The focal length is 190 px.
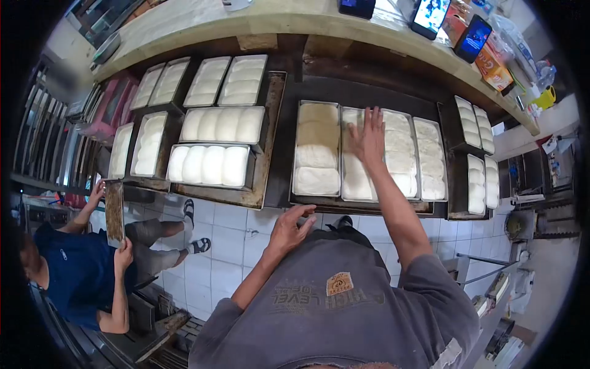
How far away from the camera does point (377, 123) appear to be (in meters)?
0.51

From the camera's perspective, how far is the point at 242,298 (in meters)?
0.39

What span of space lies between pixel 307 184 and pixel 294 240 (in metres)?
0.18

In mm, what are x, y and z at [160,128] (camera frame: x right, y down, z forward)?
(-521, -210, 546)

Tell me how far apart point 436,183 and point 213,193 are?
874mm

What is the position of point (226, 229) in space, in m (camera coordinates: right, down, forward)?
(-0.608, 0.386, 1.476)

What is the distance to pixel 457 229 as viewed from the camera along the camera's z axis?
4.775 ft

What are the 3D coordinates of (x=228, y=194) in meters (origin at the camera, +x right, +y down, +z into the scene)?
(-0.274, 0.041, 0.703)

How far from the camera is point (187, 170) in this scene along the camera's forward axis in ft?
1.90

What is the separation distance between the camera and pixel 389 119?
599 mm

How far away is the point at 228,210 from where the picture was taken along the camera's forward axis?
4.954 ft

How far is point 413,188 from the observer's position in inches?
22.49

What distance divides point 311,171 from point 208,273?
1503mm

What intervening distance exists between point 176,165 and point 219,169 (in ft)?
0.59

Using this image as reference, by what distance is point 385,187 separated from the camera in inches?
17.43

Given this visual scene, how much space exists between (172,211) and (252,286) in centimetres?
150.8

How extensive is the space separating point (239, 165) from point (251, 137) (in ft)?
0.33

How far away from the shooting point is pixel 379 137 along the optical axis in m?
0.50
